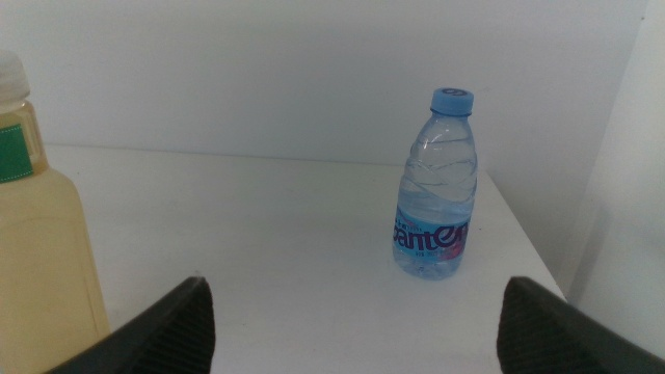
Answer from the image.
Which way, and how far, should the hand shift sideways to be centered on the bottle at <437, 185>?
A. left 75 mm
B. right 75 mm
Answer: B
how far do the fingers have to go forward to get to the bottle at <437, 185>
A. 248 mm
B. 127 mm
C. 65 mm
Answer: A
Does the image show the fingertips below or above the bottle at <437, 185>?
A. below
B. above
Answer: A
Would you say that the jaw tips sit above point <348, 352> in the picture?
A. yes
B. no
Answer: A
